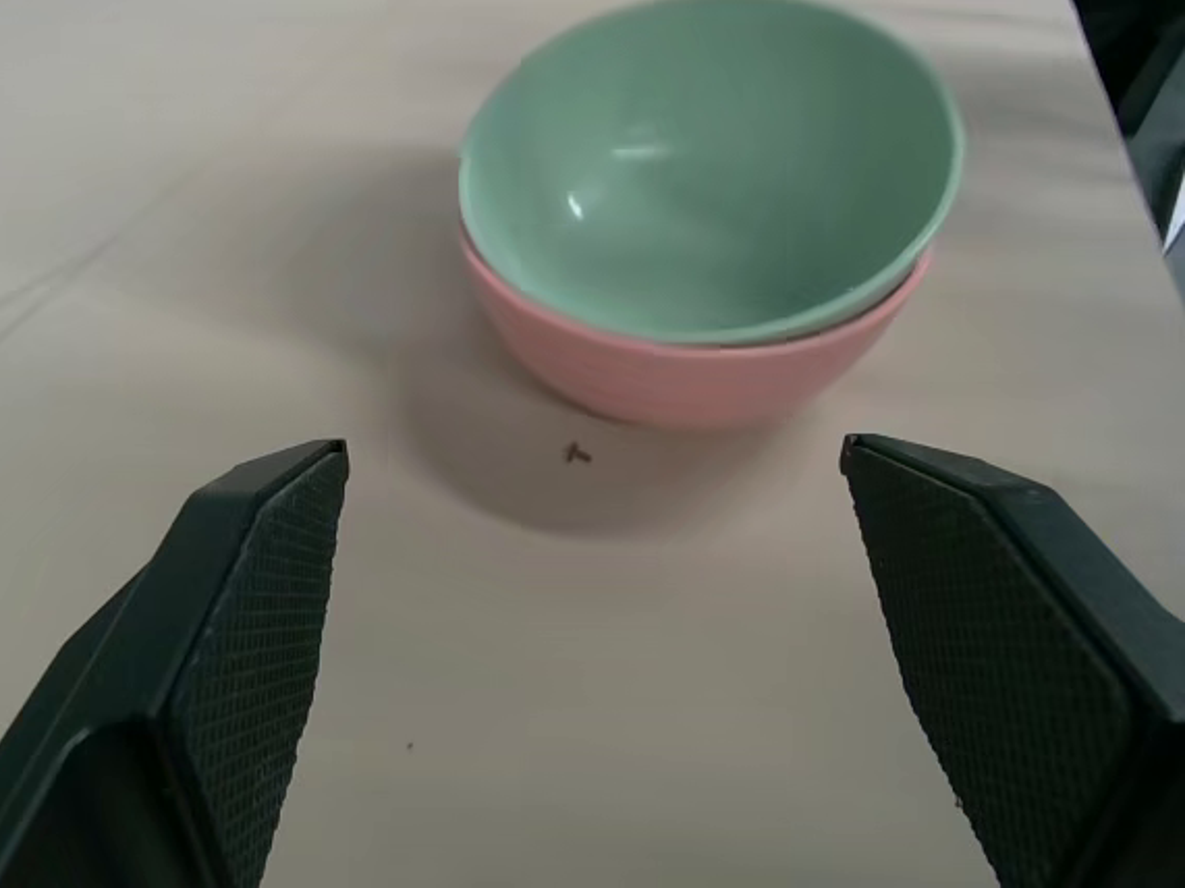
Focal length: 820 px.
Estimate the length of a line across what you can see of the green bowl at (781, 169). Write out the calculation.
Physical size ≈ 13.5 cm
Edges: (462, 159), (960, 175)
Apparent size = sqrt((960 - 462)^2 + (175 - 159)^2) = 498 px
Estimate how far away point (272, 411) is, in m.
0.260
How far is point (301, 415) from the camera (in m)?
0.258
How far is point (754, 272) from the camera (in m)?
0.268
